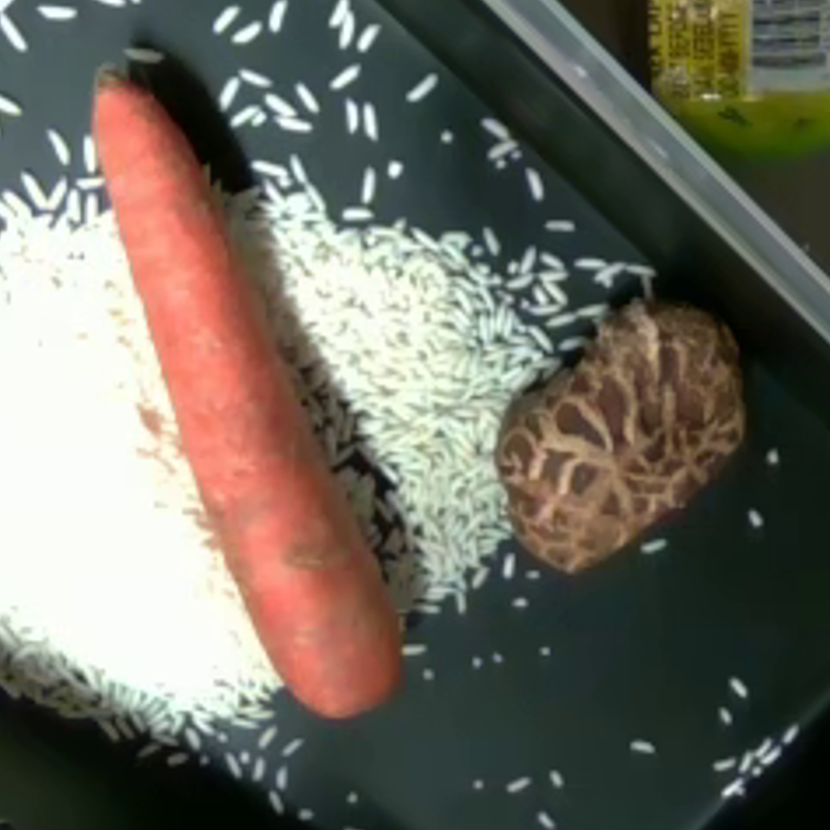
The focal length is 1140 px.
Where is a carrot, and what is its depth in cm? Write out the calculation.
Position in the image: (313, 590)
Opposite edges: (95, 93), (365, 709)
Span in pixels = √((365 − 95)² + (709 − 93)²) = 673 px
Actual span ≈ 13.2 cm
Depth = focal length × actual span / span in pixels = 1140 × 13.2 / 673 = 22.4 cm
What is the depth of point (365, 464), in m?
0.253
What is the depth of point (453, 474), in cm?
25.8
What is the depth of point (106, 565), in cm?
25.1
